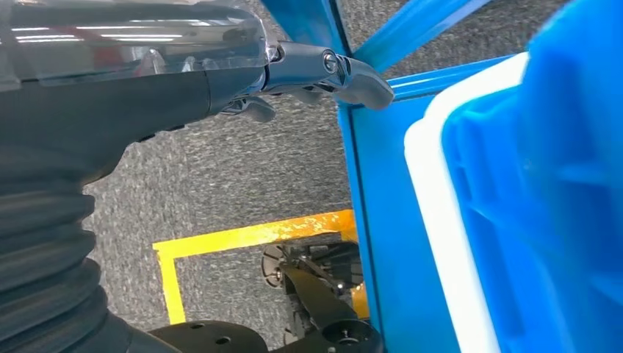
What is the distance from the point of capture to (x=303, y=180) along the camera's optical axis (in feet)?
1.33

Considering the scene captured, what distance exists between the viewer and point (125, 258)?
0.44m

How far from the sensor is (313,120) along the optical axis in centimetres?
40.0

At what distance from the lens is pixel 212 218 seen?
423 mm

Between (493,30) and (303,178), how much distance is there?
0.942ft

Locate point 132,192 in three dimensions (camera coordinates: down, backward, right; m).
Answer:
(0.018, -0.435, -0.251)

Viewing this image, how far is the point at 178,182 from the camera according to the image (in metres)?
0.43

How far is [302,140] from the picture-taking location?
1.321ft

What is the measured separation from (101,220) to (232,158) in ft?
0.70

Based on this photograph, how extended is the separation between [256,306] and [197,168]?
200 mm

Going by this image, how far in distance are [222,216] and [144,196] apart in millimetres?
115

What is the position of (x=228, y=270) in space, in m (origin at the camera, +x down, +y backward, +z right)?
(0.122, -0.423, -0.114)

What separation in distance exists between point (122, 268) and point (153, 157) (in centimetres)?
16.4

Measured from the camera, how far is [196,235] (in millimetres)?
427

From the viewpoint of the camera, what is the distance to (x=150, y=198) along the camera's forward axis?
1.418 ft

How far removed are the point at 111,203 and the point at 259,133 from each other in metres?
0.23

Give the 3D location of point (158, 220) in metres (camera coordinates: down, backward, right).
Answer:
(0.056, -0.433, -0.213)

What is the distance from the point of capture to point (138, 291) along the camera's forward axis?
442 mm
